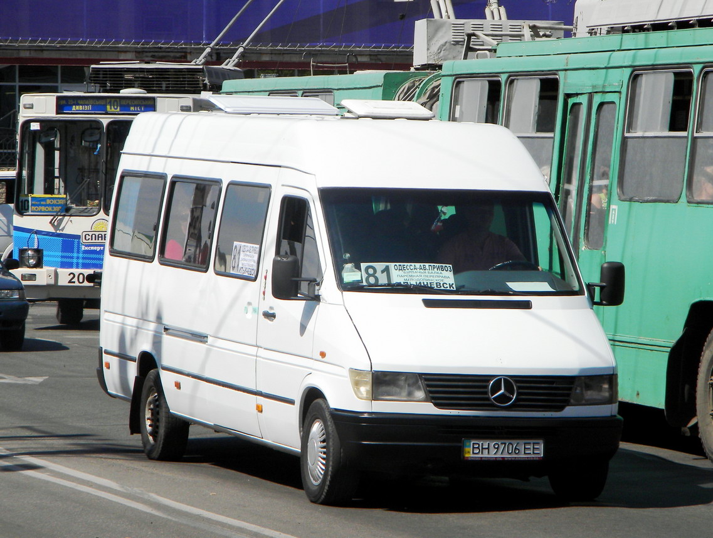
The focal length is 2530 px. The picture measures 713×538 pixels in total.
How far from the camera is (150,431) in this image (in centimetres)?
1917

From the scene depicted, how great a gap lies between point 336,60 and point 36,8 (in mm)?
9882

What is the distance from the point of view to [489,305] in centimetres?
1490

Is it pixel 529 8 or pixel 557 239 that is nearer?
pixel 557 239

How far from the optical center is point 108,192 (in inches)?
1511

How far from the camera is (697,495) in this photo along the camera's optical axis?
16.5 meters

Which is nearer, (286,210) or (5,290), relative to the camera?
(286,210)

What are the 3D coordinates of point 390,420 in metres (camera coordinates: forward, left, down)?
(14.05, -0.19, 0.84)

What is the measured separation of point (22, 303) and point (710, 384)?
1644cm

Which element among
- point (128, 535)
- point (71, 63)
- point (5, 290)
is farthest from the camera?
point (71, 63)

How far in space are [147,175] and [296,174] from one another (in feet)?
14.4

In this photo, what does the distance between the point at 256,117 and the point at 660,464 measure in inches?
162

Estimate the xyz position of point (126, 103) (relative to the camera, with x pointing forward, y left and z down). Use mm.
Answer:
(38687, 3516, -2532)

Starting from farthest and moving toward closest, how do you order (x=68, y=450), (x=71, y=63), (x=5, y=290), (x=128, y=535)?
(x=71, y=63), (x=5, y=290), (x=68, y=450), (x=128, y=535)

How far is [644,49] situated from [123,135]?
64.5ft

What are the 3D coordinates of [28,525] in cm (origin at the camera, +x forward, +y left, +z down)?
(1398, 182, 142)

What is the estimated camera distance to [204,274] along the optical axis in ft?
58.1

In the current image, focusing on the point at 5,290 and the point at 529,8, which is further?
the point at 529,8

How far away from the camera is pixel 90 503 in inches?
594

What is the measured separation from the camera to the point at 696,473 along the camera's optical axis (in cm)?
1831

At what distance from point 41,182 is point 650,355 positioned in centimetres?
2055

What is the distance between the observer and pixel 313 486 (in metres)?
15.0

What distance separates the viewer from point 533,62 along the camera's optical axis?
21969 millimetres
